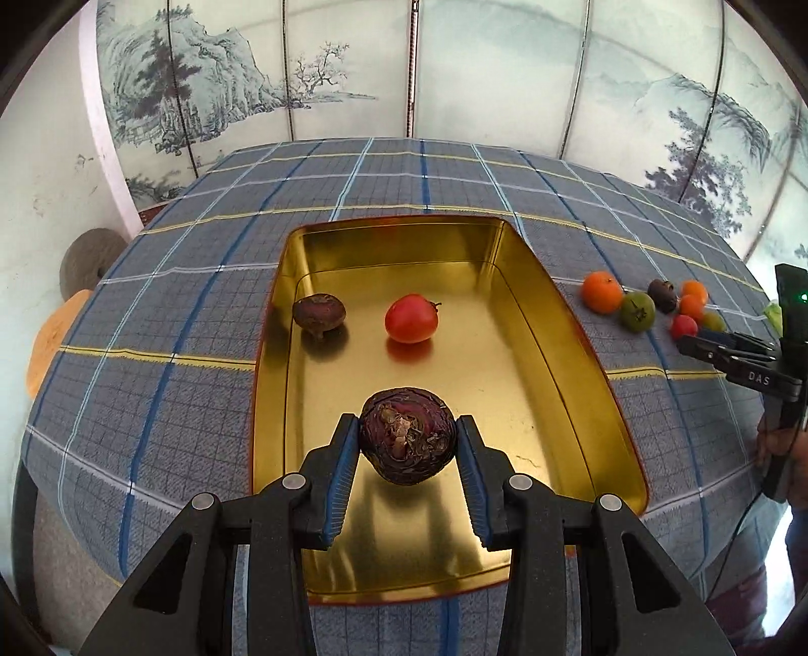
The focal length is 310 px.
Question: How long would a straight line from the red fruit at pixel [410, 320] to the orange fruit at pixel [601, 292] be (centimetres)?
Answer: Close to 16.6cm.

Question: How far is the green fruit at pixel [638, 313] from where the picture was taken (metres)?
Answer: Approximately 0.208m.

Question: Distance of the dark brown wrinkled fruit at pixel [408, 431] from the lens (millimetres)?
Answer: Approximately 103mm.

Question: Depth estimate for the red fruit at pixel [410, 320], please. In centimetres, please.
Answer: About 19.0cm from the camera.

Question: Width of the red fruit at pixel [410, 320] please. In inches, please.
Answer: Close to 1.3in.

